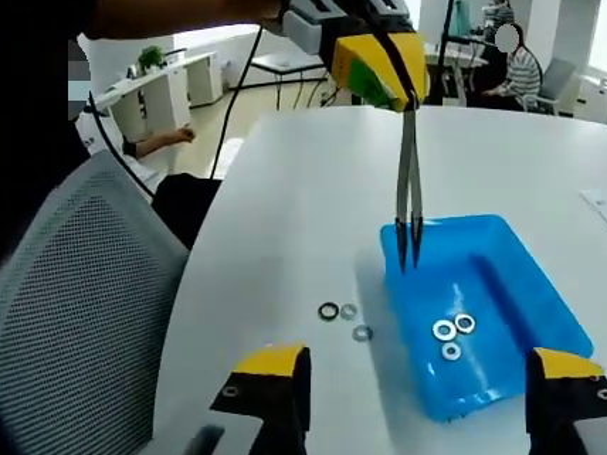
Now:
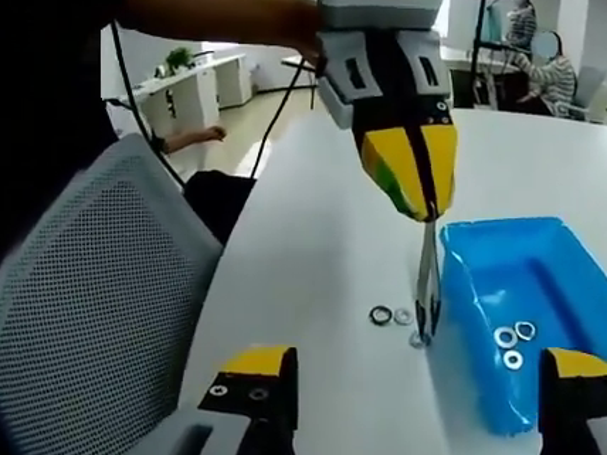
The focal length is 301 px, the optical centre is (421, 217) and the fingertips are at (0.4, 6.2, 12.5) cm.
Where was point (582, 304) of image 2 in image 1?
[522, 298]
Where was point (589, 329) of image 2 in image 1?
[529, 322]
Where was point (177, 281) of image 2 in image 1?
[149, 290]
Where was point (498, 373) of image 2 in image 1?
[436, 364]
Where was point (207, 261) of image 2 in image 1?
[174, 269]
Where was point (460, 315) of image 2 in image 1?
[401, 309]
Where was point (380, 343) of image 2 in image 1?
[328, 337]
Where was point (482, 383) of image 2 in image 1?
[421, 373]
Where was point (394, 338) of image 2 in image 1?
[341, 331]
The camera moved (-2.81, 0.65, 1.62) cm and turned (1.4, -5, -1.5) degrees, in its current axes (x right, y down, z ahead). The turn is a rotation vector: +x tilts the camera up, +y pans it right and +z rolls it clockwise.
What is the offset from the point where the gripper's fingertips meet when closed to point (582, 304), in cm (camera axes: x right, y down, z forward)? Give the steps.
Same point in image 1: (522, 298)
Lens distortion: too large to triangulate
Depth by eye: about 22.5 cm
Right of the camera: about 13.8 cm
Down from the camera: about 7.4 cm
Offset = (right, down, depth) - fingertips = (13.8, 7.4, 22.5) - (0.4, 6.2, 12.5) = (13.4, 1.2, 10.0) cm
Is that point where the fingertips would close? no
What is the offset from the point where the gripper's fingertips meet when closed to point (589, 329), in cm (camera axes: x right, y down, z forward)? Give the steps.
Same point in image 1: (529, 322)
Lens distortion: too large to triangulate
Depth by eye: about 21.1 cm
Right of the camera: about 14.0 cm
Down from the camera: about 9.4 cm
Offset = (right, down, depth) - fingertips = (14.0, 9.4, 21.1) - (0.4, 6.2, 12.5) = (13.6, 3.2, 8.6) cm
Is that point where the fingertips would close? no
